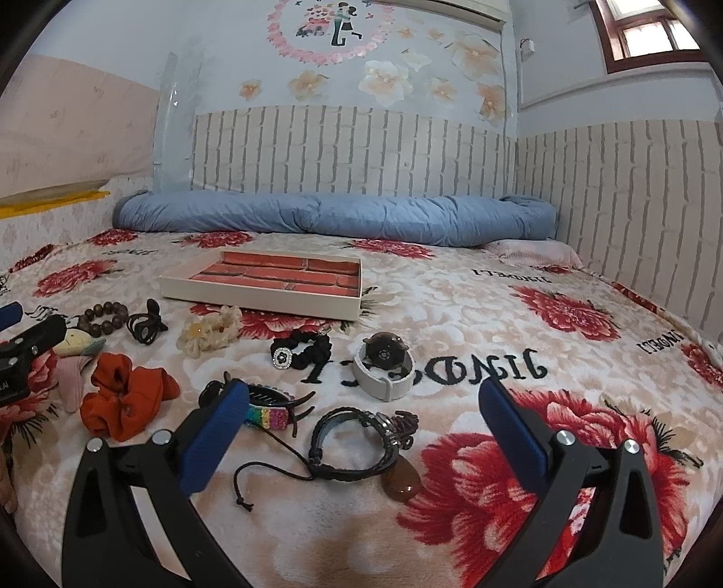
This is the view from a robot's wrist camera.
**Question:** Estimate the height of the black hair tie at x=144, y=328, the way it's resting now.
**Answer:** 1.2 in

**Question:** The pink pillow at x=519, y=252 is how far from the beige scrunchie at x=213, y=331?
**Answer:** 38.8 in

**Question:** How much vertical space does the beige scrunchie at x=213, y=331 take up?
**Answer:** 1.1 in

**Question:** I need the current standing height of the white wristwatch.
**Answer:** 0.8 in

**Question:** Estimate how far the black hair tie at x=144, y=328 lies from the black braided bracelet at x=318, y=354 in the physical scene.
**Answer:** 8.7 in

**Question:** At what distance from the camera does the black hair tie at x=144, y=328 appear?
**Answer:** 10.2 in

